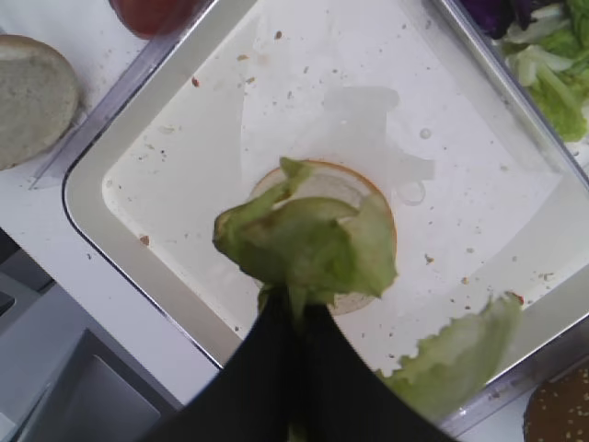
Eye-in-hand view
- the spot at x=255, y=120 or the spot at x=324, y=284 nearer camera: spot at x=324, y=284
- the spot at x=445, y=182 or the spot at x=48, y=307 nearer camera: spot at x=445, y=182
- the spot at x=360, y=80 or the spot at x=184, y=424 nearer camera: spot at x=184, y=424
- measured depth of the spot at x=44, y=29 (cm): 26.8
